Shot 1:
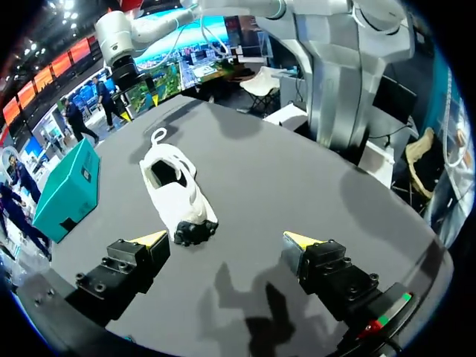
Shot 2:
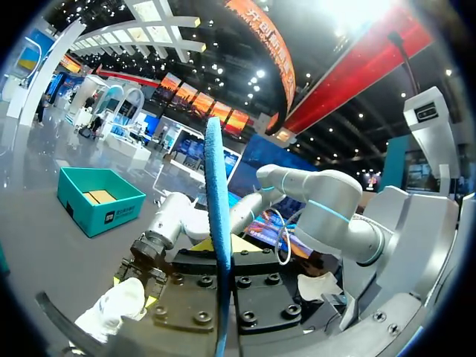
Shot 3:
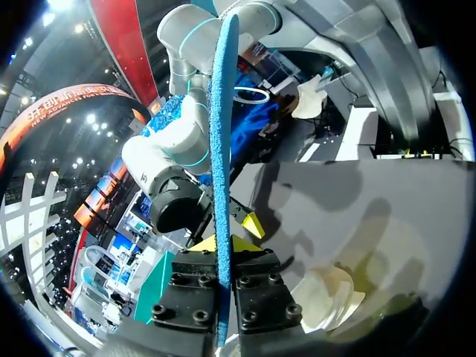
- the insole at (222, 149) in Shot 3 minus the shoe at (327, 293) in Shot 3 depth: -4.5 centimetres.
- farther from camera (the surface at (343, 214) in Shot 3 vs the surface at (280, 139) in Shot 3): The surface at (280, 139) in Shot 3.
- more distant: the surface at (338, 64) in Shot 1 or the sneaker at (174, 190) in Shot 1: The surface at (338, 64) in Shot 1.
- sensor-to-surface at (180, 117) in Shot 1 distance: 63.8 centimetres.
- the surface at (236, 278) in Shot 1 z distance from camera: 20.6 centimetres.
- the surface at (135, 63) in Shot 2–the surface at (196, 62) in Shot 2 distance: 342.7 centimetres.
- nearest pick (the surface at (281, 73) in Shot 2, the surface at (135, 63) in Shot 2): The surface at (281, 73) in Shot 2.
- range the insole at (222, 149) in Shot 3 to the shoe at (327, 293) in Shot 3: 18.2 centimetres.
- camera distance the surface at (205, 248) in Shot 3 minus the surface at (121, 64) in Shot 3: -255.8 centimetres.
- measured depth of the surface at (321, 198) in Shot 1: 27.3 centimetres.
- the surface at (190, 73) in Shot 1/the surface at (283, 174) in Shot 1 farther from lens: The surface at (190, 73) in Shot 1.
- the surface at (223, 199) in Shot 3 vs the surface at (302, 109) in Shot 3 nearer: The surface at (223, 199) in Shot 3.
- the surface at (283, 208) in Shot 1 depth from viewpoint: 27.7 centimetres.
